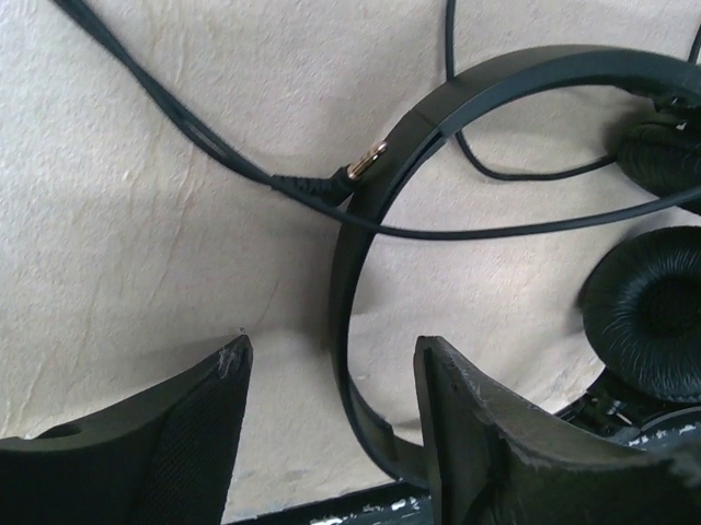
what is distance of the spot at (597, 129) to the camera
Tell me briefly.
Looking through the camera, the spot at (597, 129) is about 17.0 cm away.
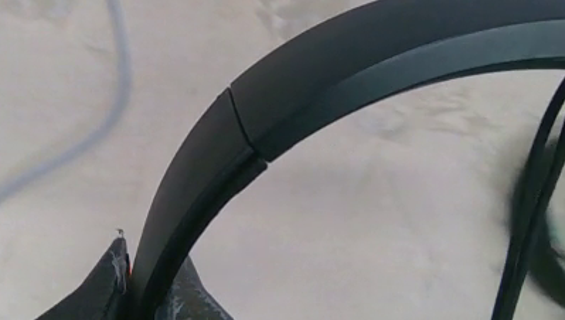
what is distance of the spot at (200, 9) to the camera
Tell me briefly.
Looking through the camera, the spot at (200, 9) is about 42.4 cm away.
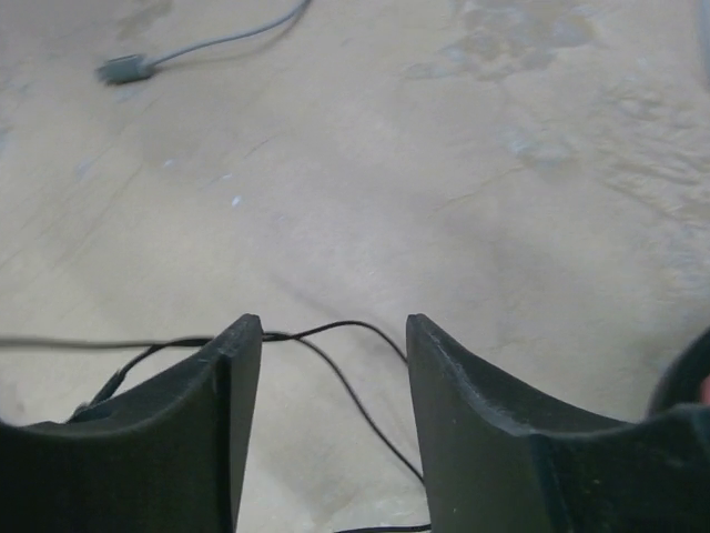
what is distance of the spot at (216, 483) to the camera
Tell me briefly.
Looking through the camera, the spot at (216, 483) is about 9.0 cm away.
